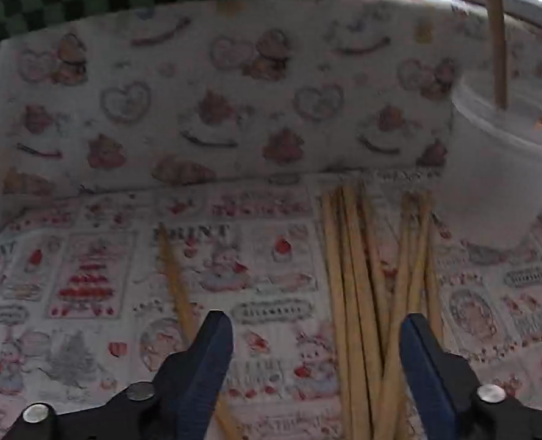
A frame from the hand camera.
Measured from the camera, pixel 110,141 is 246 millimeters away.
The depth of pixel 255,399 is 164 millimeters.
From the lens, pixel 162,112 is about 240 millimeters away.
In this photo, of pixel 317,307 and pixel 520,70, the one closer to the camera is pixel 317,307.
Pixel 472,377 sits 75 millimeters from the camera.
From where the picture was taken, pixel 142,45 is about 205 millimeters away.
